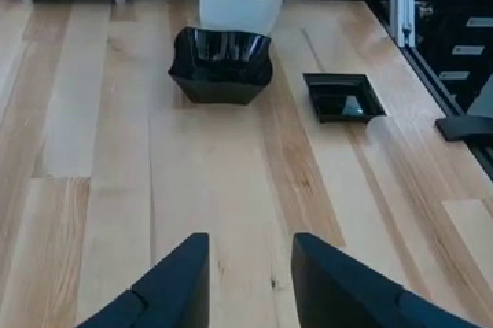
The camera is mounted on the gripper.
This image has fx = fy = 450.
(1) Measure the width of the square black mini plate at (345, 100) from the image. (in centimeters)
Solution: 6 cm
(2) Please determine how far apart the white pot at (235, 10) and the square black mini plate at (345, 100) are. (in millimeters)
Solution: 137 mm
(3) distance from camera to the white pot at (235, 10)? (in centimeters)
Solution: 43 cm
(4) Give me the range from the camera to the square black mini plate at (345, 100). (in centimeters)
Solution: 41 cm
